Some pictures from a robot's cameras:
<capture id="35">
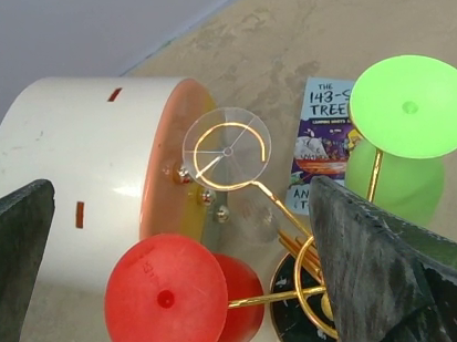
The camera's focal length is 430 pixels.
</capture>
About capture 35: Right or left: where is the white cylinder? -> Left.
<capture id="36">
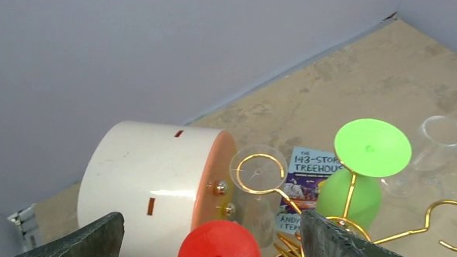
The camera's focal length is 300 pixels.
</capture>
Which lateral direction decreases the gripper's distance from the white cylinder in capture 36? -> Left.
